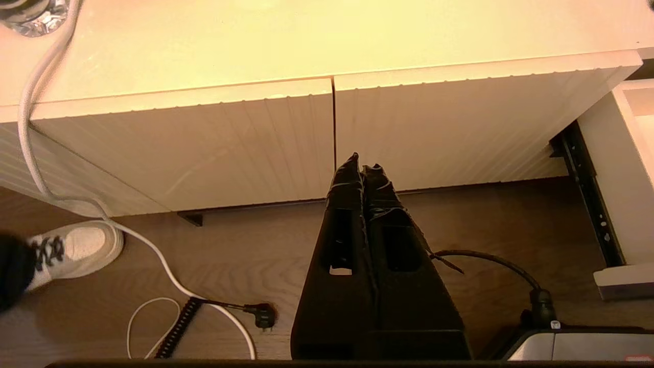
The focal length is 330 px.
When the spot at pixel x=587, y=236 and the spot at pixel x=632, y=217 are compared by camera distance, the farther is the spot at pixel x=587, y=236.
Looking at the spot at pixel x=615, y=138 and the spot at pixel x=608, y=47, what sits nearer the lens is the spot at pixel x=608, y=47.
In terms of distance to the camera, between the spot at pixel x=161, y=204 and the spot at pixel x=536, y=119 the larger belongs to the spot at pixel x=161, y=204.
